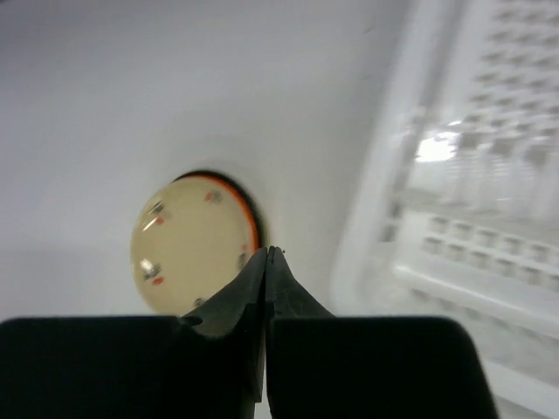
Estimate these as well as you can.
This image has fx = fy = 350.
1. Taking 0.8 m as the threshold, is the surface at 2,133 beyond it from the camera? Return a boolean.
False
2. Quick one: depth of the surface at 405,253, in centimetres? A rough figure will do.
The surface at 405,253 sits about 33 cm away.
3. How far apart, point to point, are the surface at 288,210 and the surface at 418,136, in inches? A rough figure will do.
Around 6 in, point to point.
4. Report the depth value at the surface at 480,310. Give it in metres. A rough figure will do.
Maybe 0.30 m.
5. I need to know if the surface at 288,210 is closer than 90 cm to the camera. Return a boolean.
True
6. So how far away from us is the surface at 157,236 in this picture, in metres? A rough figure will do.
Roughly 0.40 m from the viewpoint.
